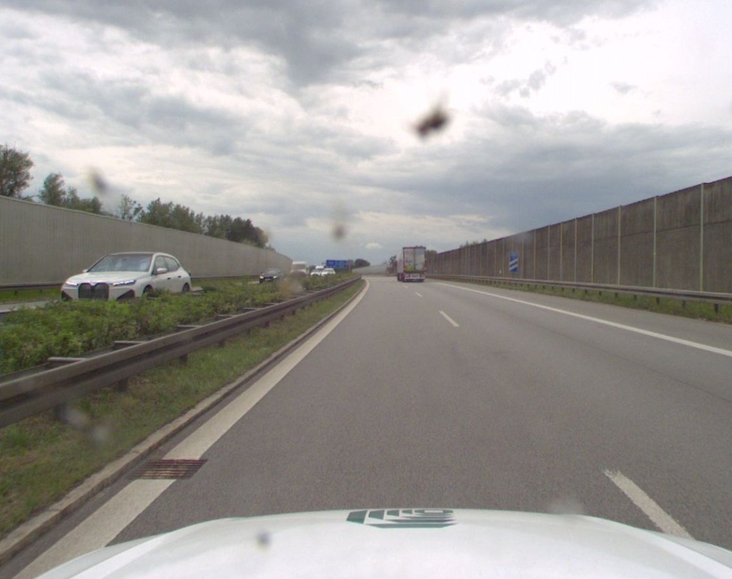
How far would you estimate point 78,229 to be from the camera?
3658 centimetres

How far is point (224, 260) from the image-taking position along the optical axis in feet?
232

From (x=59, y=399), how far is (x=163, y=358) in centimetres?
219

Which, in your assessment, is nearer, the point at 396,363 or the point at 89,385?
the point at 89,385

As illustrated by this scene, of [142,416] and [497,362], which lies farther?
[497,362]

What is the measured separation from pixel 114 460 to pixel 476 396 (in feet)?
13.3

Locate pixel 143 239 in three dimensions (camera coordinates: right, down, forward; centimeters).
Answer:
(-1558, -351, 4654)

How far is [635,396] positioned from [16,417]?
615 centimetres

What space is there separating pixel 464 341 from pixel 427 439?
7635 mm

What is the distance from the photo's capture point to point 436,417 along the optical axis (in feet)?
21.6

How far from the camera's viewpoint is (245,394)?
8.07 m

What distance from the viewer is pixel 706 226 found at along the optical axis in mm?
21524

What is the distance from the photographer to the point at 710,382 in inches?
319

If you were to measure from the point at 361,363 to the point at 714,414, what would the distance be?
5.40m

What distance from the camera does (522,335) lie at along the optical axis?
1412cm

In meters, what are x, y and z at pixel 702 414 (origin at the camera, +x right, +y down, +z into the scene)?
(3.34, 1.21, 6.34)

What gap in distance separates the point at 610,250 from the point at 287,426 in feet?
91.9

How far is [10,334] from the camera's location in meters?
7.19

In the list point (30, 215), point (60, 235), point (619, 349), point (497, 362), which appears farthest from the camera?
point (60, 235)

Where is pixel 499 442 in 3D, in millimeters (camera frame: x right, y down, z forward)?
(1148, 1282, 5560)

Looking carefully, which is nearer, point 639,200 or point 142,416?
point 142,416

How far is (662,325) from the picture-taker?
15.6m

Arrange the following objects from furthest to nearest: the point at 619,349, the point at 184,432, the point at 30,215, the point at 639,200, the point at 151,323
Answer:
the point at 30,215, the point at 639,200, the point at 619,349, the point at 151,323, the point at 184,432
